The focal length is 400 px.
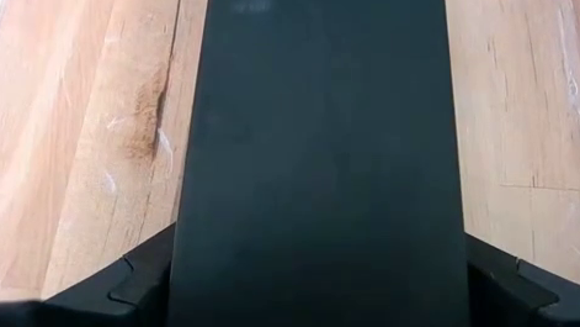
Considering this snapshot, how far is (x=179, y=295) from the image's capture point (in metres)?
0.071

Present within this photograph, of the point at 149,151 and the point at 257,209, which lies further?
the point at 149,151

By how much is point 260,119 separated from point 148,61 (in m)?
0.078

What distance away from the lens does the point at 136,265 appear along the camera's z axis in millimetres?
70

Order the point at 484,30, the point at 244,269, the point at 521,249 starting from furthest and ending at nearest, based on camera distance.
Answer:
1. the point at 484,30
2. the point at 521,249
3. the point at 244,269

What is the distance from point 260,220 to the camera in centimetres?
7.6

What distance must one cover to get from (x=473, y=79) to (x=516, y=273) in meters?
0.080

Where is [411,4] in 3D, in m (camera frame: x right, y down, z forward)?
(0.027, -0.035, 0.089)

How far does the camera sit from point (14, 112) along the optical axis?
0.134m

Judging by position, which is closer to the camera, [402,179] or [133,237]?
[402,179]

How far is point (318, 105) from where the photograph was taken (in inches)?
3.22

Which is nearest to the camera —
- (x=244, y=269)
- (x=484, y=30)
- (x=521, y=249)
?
(x=244, y=269)

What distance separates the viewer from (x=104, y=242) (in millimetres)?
120

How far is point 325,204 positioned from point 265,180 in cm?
1.2

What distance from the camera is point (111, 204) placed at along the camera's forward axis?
0.124 meters

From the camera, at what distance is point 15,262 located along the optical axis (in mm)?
119

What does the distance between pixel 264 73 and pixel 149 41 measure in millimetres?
77

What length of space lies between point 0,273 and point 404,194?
121 mm

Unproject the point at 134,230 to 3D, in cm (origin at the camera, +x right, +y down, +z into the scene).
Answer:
(-4.8, 2.1, 12.1)

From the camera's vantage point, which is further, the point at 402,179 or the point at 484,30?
the point at 484,30

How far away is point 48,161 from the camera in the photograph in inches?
5.07

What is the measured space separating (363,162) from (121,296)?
4.9 centimetres

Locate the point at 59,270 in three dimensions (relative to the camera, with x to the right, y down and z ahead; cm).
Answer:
(-7.0, 3.3, 11.8)
